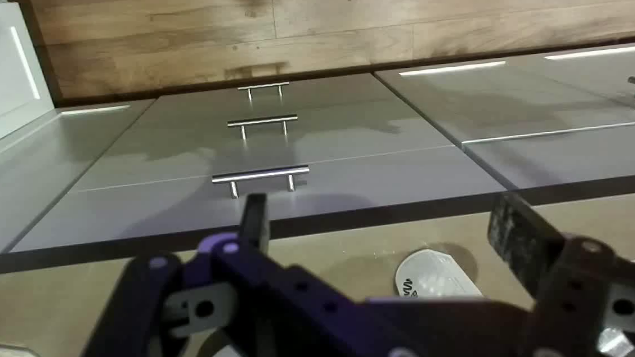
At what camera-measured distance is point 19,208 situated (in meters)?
0.56

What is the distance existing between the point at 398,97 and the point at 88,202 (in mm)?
644

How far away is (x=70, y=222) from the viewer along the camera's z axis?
20.00 inches

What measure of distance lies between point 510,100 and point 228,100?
64.2 cm

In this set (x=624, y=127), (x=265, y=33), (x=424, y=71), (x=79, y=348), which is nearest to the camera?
(x=79, y=348)

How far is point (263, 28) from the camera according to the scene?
1.21 m

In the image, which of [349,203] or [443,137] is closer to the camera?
[349,203]

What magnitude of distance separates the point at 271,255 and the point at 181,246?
0.313ft

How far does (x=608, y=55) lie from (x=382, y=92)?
63.2 centimetres

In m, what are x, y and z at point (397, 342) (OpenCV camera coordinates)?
(0.014, 0.029, 0.074)

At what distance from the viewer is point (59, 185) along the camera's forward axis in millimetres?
628

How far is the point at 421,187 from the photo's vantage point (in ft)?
1.68

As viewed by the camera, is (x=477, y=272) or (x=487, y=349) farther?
(x=477, y=272)

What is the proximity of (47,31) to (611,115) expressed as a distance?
1.36 m

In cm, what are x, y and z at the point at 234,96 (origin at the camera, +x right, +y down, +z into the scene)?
(-21.6, -21.6, 106.4)

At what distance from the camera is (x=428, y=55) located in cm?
131.4

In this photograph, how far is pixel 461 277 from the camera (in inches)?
16.55

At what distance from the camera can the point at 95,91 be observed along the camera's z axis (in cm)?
122.5

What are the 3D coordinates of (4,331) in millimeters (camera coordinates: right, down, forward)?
(-343, 168, 445)

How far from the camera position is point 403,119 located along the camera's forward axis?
0.77 metres

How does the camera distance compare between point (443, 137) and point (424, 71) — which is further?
point (424, 71)

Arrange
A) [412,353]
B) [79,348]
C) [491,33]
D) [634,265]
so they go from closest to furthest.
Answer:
[412,353] → [634,265] → [79,348] → [491,33]

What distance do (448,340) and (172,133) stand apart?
0.81 meters
